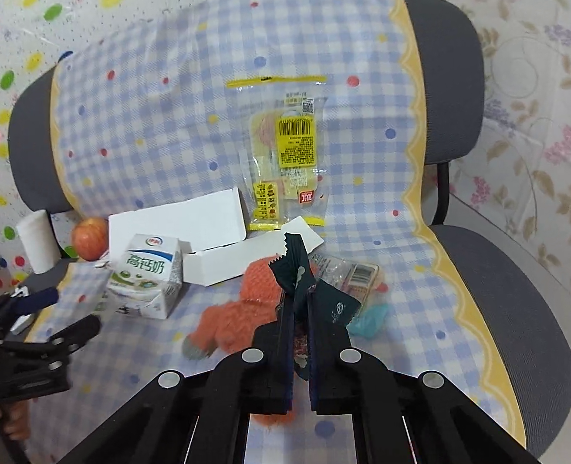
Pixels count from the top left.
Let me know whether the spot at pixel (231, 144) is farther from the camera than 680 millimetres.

no

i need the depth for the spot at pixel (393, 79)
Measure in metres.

0.282 metres

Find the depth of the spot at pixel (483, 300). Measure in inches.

8.7 inches

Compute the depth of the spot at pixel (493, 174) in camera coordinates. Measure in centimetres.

37.0 centimetres

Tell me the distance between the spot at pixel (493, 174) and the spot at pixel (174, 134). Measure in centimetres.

52.5 centimetres

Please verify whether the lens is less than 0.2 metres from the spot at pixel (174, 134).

no

